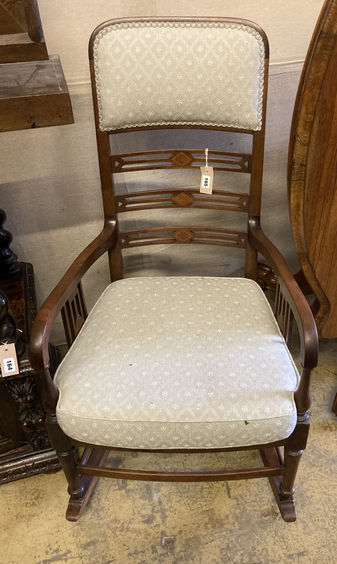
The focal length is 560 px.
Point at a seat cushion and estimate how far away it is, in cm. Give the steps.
Location: (179, 368)
Endpoints: (56, 375), (292, 361)
Size in pixels = √((292 - 56)² + (375 - 361)²) = 236 px
True size ≈ 52.2 cm
Distance = focal length · true size / size in pixels = 560 · 52.2 / 236 = 123.9 cm
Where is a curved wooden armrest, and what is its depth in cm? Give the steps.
Location: (288, 292)
Endpoints: (253, 217), (317, 365)
Size in pixels = √((317 - 253)² + (365 - 217)²) = 161 px
True size ≈ 36.0 cm
Distance = focal length · true size / size in pixels = 560 · 36.0 / 161 = 125.2 cm
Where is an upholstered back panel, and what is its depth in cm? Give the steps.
Location: (180, 74)
Endpoints: (95, 74), (262, 75)
Size in pixels = √((262 - 95)² + (75 - 74)²) = 167 px
True size ≈ 40.4 cm
Distance = focal length · true size / size in pixels = 560 · 40.4 / 167 = 135.5 cm
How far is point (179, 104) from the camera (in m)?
1.407
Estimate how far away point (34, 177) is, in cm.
163.5
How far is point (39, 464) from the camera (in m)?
1.569
